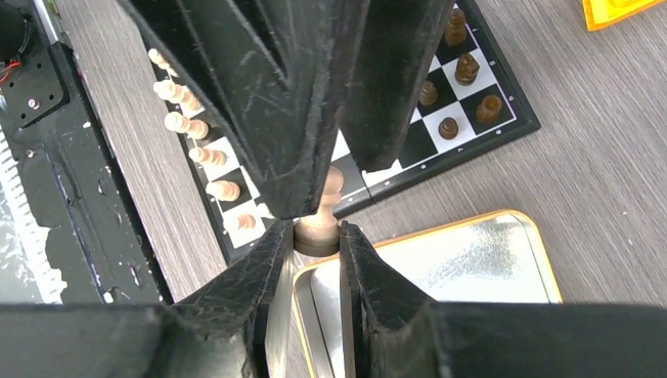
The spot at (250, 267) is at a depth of one hundred millimetres.
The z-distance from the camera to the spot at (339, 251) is one hundred thirty-three millimetres.
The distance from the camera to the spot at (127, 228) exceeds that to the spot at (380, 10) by three hundred nine millimetres.
